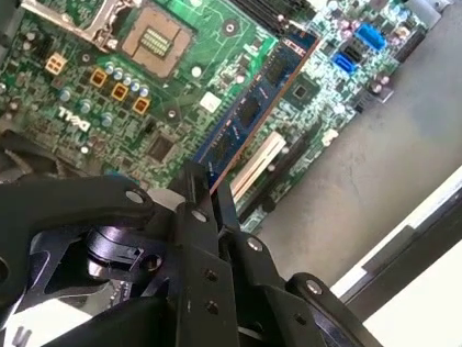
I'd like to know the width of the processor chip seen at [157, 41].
40 mm
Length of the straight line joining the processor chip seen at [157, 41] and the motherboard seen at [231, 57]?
55 mm
